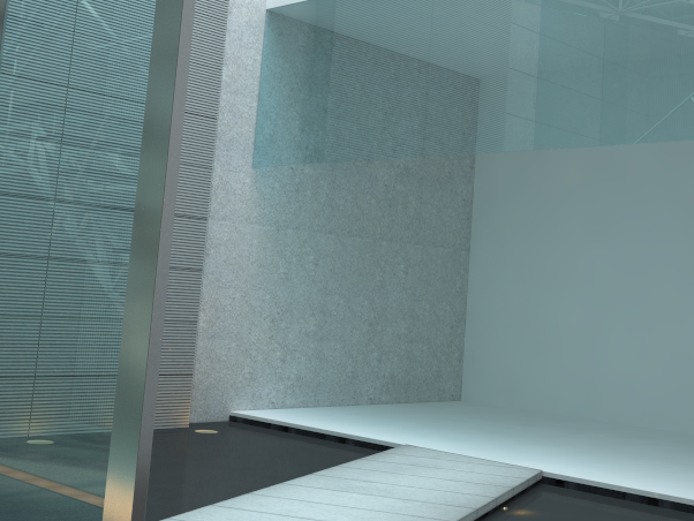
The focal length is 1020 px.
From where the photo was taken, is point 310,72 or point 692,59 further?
point 310,72

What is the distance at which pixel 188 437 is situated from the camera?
19.3ft

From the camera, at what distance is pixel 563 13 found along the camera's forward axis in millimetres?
5055

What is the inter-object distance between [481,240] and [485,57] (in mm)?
3033

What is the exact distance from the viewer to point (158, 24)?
203 cm

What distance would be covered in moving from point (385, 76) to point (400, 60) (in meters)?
0.14

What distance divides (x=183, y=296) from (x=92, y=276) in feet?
13.6

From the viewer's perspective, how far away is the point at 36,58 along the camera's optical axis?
239 centimetres

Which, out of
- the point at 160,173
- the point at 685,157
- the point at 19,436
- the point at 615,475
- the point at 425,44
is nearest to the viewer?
the point at 160,173

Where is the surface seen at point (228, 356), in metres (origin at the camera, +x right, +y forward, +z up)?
(-0.75, 6.71, -0.61)

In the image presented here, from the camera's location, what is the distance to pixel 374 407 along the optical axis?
744 centimetres

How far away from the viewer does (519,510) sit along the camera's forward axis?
429 cm

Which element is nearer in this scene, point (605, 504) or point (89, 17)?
point (89, 17)

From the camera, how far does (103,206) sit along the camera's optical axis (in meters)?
2.12

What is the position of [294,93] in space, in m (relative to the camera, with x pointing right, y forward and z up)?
(-0.34, 6.54, 1.07)

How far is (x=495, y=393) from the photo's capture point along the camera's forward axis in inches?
318

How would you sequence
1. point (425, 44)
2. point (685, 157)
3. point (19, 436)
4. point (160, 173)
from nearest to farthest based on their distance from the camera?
point (160, 173)
point (19, 436)
point (425, 44)
point (685, 157)

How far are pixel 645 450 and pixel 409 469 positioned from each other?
1.82 m

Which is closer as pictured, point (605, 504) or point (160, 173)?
point (160, 173)

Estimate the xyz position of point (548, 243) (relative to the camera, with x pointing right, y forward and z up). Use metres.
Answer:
(1.55, 7.79, 0.12)

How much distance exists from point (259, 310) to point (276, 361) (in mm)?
371

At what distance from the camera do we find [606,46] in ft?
15.9

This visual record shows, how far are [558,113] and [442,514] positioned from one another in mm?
2175
